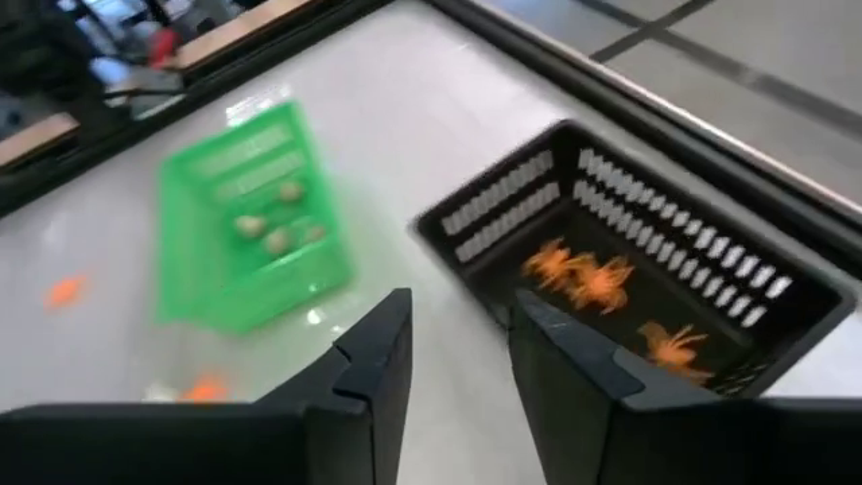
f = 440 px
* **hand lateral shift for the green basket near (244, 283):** left 4 in
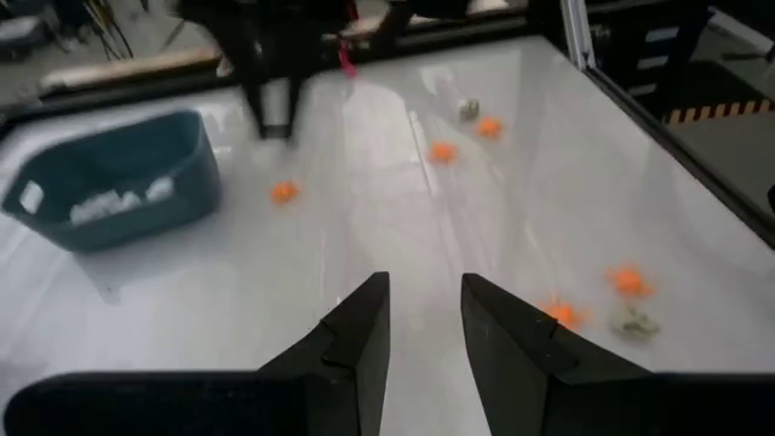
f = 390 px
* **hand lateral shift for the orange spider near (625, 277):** right 6 in
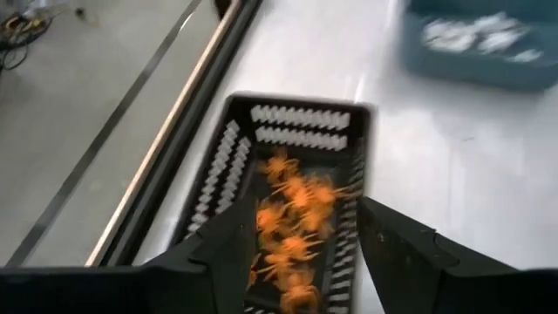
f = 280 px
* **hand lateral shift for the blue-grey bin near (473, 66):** right 6 in
